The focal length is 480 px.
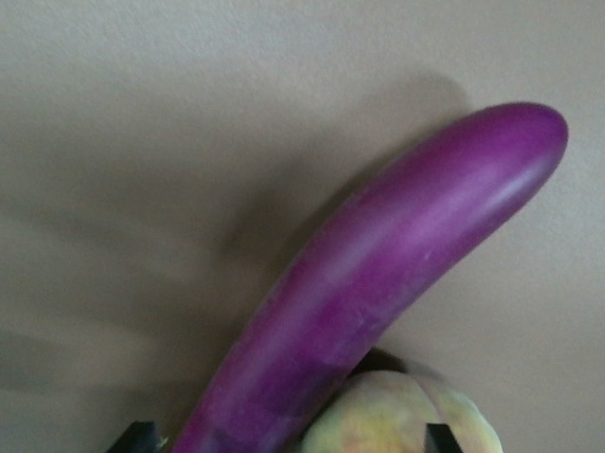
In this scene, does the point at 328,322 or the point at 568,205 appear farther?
the point at 568,205

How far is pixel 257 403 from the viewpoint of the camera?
0.15m

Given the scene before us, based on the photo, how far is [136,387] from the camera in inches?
6.96

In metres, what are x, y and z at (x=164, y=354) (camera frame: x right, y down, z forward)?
(-0.051, 0.048, 0.175)

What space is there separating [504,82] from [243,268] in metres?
0.12

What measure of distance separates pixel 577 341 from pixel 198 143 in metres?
0.21

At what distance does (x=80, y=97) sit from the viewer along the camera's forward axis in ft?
0.47

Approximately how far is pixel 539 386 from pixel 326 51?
0.20 metres

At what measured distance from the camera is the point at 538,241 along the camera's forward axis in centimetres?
20.2

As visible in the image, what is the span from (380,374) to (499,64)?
123mm

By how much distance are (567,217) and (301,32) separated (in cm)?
13.8

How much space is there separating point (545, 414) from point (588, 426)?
0.04 meters

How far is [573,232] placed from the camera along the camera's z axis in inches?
8.06

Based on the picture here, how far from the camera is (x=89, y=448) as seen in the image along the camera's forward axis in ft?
0.59

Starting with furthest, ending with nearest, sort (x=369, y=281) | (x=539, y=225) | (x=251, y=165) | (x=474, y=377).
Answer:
(x=474, y=377) > (x=539, y=225) > (x=251, y=165) > (x=369, y=281)

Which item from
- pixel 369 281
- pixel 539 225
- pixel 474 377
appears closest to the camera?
pixel 369 281

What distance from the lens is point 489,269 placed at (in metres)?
0.20

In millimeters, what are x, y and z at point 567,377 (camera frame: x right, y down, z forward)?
(139, 80, 237)

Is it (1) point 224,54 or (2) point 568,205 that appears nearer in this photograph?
(1) point 224,54

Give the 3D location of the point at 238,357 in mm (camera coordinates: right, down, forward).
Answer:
(-21, 42, 152)

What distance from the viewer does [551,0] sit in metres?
0.17

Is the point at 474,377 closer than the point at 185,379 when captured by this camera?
No

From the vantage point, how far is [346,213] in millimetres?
146
